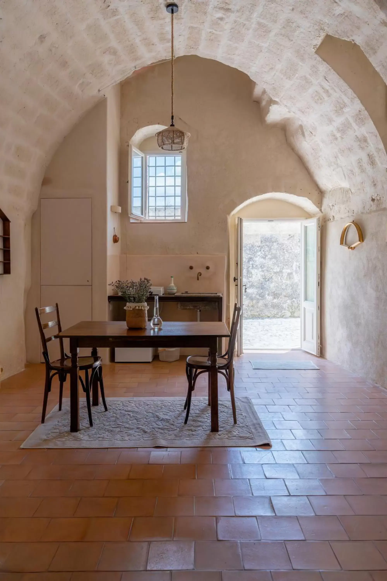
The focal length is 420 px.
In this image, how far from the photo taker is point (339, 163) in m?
5.51

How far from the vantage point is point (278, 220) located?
704 centimetres

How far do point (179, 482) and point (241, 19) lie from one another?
173 inches

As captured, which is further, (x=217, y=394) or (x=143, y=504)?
(x=217, y=394)

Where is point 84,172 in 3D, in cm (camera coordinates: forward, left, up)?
(586, 153, 166)

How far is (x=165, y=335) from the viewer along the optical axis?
3488mm

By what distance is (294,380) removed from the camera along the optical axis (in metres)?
5.11

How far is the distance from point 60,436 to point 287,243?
894cm

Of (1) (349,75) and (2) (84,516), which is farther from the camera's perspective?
(1) (349,75)

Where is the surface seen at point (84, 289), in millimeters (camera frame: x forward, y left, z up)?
(5891, 1535, 10)

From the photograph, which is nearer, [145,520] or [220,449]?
[145,520]

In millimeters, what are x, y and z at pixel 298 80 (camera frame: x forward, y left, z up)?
(4879, -1229, 2445)

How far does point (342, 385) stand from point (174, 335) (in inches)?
97.5

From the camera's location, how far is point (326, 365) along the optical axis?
591 centimetres

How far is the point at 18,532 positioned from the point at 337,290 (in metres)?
5.02

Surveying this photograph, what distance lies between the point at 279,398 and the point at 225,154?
3.92 m

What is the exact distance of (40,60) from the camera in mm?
4375

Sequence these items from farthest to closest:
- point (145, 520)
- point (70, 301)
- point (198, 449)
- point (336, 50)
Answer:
point (70, 301), point (336, 50), point (198, 449), point (145, 520)

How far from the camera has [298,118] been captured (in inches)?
224

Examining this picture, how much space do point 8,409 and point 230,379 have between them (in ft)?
7.19

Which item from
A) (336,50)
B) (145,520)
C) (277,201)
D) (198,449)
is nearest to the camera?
(145,520)

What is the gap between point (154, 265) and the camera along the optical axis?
6578mm

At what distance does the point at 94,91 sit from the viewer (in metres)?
5.46
